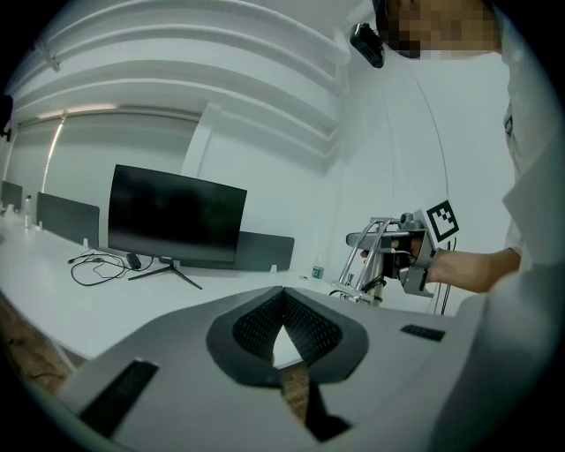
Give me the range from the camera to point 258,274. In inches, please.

Roughly 30.9 inches.

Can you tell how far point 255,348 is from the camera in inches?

Roughly 2.6 inches.

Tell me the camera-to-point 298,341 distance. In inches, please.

Roughly 3.2 inches.

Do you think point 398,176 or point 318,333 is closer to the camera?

Point 318,333.

